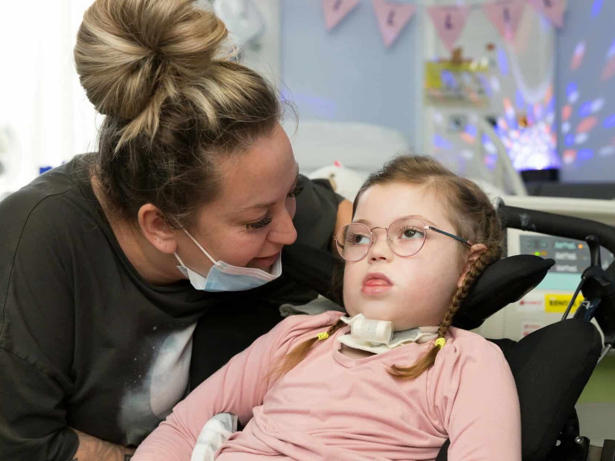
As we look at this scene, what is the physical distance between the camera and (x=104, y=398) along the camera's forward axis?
121 centimetres

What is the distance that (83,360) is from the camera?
1.19 metres

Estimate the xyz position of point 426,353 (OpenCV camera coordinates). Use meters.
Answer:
(0.20, 0.20, 1.04)

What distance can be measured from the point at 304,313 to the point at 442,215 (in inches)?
14.8

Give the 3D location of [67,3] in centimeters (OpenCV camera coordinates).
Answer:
(-82, -78, 216)

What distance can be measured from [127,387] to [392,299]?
0.56m

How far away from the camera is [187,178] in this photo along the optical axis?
43.1 inches

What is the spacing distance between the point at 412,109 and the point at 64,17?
1.98 m

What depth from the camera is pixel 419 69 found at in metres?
3.50

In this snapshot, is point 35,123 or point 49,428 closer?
point 49,428

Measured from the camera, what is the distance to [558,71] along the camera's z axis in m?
3.72

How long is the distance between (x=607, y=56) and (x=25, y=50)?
2849mm

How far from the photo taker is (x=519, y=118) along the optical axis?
3.64m

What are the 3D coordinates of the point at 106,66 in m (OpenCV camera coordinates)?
(-0.34, -0.28, 1.06)

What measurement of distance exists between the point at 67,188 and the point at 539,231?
3.03 ft

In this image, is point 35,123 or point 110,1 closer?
point 110,1

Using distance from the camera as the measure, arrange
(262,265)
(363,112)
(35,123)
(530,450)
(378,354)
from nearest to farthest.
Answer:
(530,450)
(378,354)
(262,265)
(35,123)
(363,112)

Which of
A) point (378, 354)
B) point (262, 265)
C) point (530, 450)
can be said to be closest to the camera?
point (530, 450)

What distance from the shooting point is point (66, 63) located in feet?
7.06

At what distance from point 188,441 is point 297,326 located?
0.29m

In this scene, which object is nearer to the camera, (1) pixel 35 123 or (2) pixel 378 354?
(2) pixel 378 354

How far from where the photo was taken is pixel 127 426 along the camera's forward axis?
126cm

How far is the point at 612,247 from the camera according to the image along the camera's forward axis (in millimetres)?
1166
